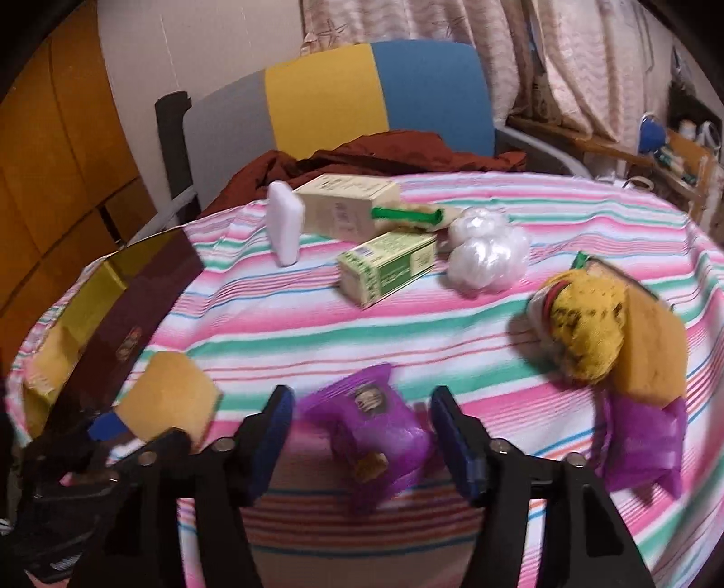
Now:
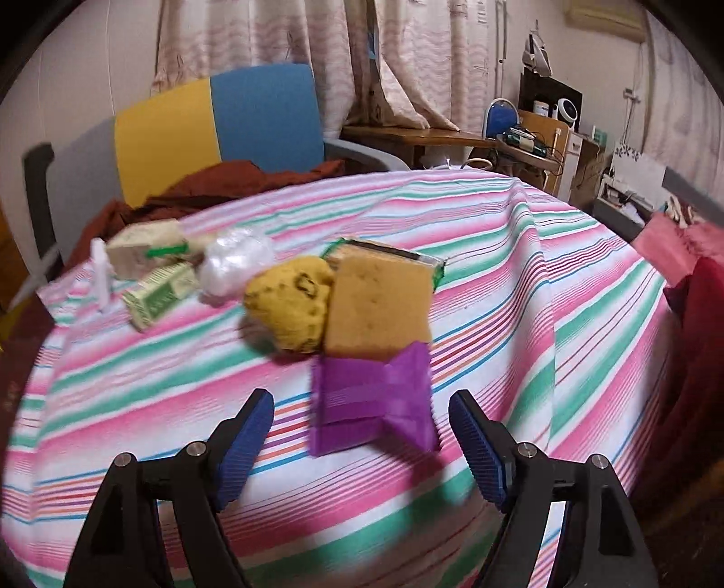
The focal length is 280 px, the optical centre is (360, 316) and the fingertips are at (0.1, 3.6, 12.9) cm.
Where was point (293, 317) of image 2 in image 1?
[606, 349]
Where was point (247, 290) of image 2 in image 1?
[553, 302]
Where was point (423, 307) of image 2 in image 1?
[682, 361]
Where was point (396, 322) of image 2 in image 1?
[670, 373]
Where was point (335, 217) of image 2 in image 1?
[559, 222]
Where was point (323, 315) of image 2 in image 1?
[619, 350]
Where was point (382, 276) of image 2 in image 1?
[657, 319]
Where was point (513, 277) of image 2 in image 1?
[708, 339]
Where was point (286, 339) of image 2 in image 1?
[592, 369]
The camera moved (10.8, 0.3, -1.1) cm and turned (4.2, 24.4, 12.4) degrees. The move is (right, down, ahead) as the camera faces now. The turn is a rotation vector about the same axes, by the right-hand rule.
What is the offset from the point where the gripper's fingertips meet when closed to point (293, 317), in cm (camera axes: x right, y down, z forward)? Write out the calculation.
Same point in image 1: (606, 349)
Lens distortion: too large to triangulate
Depth: about 14.8 cm
Right of the camera = (x - centre x) * depth / focal length = (293 - 360) * 14.8 / 280 = -3.5 cm
Down from the camera = (y - centre y) * depth / focal length = (317 - 316) * 14.8 / 280 = 0.1 cm
Offset = (right, down, depth) - fingertips = (-3.5, 0.1, 14.8) - (0.1, 3.6, 12.9) = (-3.6, -3.5, 1.9) cm
Would closing now pinch that exact spot? no
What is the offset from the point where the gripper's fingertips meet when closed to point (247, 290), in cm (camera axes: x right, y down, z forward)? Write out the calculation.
Same point in image 1: (553, 302)
Lens distortion: too large to triangulate
Depth: about 15.6 cm
Right of the camera: about -6.7 cm
Down from the camera: about -1.5 cm
Offset = (right, down, depth) - fingertips = (-6.7, -1.5, 15.6) - (0.1, 3.6, 12.9) = (-6.8, -5.1, 2.7) cm
Would closing now pinch that exact spot? no
